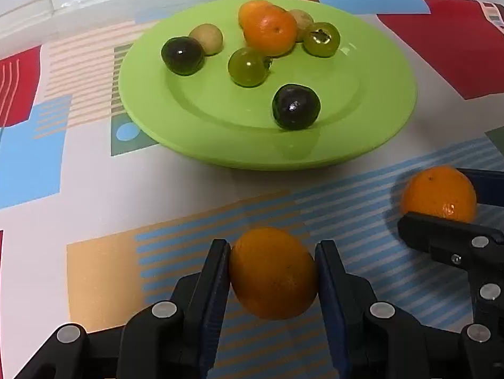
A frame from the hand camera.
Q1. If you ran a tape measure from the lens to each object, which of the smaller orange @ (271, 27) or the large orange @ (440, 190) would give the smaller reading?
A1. the large orange

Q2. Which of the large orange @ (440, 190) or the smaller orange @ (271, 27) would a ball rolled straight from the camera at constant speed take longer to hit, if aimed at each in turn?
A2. the smaller orange

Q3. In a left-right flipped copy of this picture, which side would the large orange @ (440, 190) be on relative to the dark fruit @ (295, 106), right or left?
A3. left

